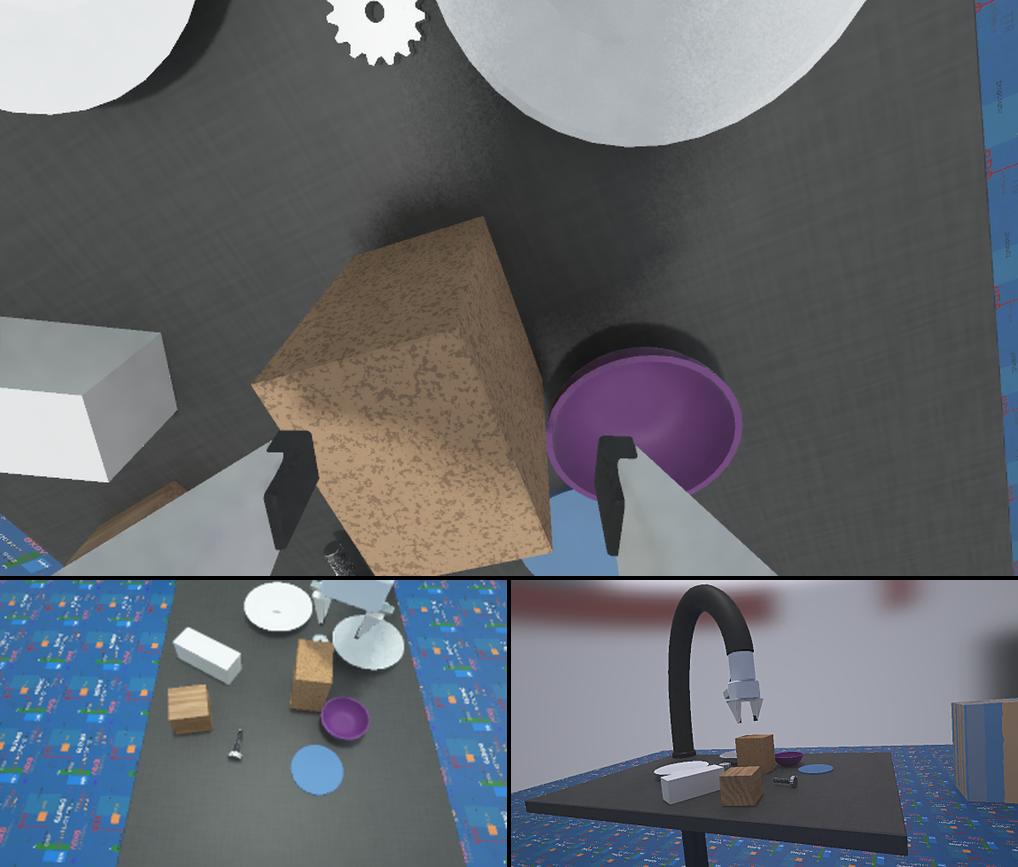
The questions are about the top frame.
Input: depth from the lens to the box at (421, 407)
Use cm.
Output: 13.8 cm
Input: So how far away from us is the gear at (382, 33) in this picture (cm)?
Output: 17.6 cm
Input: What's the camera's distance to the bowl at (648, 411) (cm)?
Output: 24.9 cm
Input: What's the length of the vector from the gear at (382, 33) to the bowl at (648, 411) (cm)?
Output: 19.9 cm
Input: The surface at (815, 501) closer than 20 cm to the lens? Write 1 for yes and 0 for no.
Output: 0
